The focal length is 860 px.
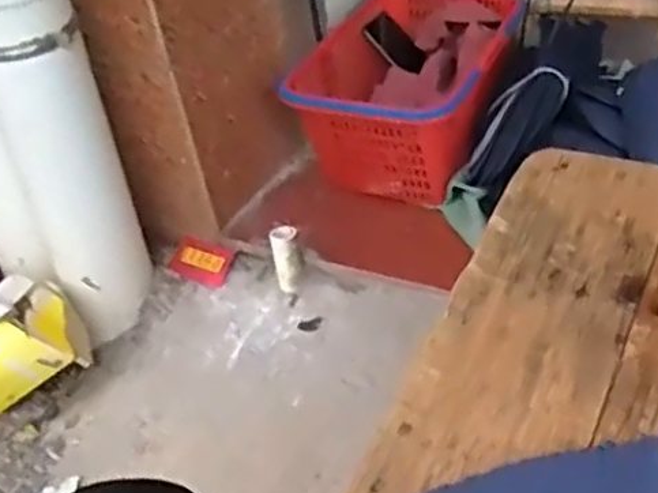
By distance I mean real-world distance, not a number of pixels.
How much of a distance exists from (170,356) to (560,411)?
721 millimetres

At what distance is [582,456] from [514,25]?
86.1cm

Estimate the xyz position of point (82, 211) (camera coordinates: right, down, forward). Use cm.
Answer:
(-29.0, -4.5, 108.9)

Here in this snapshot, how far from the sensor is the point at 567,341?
0.42m

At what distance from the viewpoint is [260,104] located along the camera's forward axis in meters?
1.12

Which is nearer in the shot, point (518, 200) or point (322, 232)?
point (518, 200)

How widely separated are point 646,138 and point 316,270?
16.65 inches

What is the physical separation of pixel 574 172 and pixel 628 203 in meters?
0.04

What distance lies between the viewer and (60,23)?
907 millimetres

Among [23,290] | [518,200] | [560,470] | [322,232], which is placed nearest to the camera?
[560,470]

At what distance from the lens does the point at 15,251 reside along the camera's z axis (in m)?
1.10

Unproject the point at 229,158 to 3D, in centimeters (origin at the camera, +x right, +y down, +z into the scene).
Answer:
(-12.2, -11.4, 112.3)

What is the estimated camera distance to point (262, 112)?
112.9cm

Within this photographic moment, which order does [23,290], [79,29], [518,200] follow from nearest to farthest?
1. [518,200]
2. [79,29]
3. [23,290]

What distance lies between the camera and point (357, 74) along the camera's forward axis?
119.3 centimetres

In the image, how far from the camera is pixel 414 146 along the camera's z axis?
106.0cm

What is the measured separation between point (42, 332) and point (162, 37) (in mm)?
356

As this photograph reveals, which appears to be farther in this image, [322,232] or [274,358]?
[322,232]

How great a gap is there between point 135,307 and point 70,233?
0.13m

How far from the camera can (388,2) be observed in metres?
1.25

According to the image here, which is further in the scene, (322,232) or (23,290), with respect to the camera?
(322,232)

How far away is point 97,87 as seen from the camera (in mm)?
1015

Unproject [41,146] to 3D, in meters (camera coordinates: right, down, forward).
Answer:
(-0.321, -0.117, 1.030)
